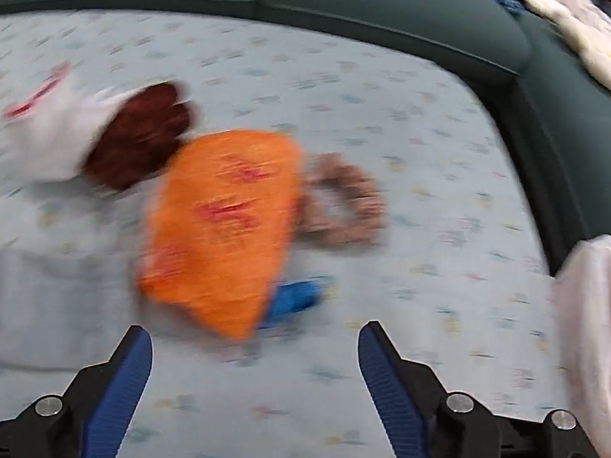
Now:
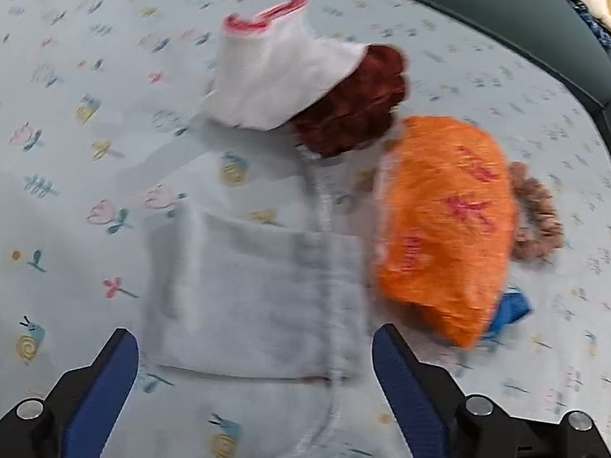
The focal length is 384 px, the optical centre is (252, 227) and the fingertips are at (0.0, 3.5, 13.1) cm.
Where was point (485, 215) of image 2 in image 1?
[244, 214]
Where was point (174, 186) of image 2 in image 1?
[10, 234]
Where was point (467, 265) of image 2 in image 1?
[216, 262]
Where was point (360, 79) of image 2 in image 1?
[117, 124]
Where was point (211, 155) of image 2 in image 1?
[35, 206]
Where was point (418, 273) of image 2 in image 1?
[176, 275]
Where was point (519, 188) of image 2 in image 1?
[334, 178]
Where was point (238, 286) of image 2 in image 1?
[43, 302]
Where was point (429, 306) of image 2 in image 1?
[186, 303]
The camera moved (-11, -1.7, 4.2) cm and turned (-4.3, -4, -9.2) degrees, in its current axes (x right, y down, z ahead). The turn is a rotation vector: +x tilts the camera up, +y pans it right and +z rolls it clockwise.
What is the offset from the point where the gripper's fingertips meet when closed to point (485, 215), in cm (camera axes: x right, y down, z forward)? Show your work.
In image 1: (244, 214)
Lens distortion: too large to triangulate
Estimated depth: about 17.6 cm
Right of the camera: about 12.3 cm
Down from the camera: about -0.6 cm
From the fingertips = (right, down, depth) - fingertips = (12.3, -0.6, 17.6) - (0.0, 3.5, 13.1) = (12.3, -4.1, 4.5) cm
Between the fingers? no
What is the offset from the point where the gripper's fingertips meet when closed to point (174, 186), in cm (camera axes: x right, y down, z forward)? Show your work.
In image 1: (10, 234)
Lens distortion: too large to triangulate
Estimated depth: about 19.5 cm
Right of the camera = (x - centre x) * depth / focal length = (174 - 252) * 19.5 / 384 = -4.0 cm
Down from the camera = (y - centre y) * depth / focal length = (186 - 227) * 19.5 / 384 = -2.1 cm
From the fingertips = (right, down, depth) - fingertips = (-4.0, -2.1, 19.5) - (0.0, 3.5, 13.1) = (-4.0, -5.6, 6.4) cm
Between the fingers? no
